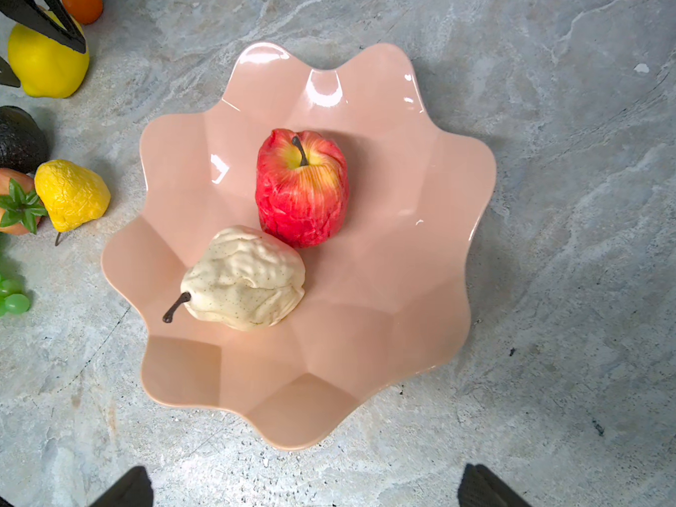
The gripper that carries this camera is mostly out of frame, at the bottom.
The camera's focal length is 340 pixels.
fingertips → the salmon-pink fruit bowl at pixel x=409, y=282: 15cm
